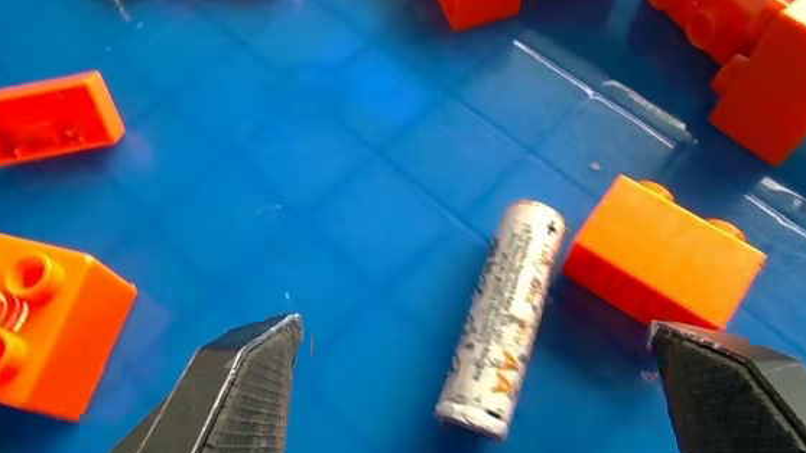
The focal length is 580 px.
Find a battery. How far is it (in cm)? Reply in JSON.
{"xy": [503, 318], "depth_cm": 10.7}
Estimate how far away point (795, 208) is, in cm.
13.5
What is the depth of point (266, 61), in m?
0.161
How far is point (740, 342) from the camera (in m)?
0.082
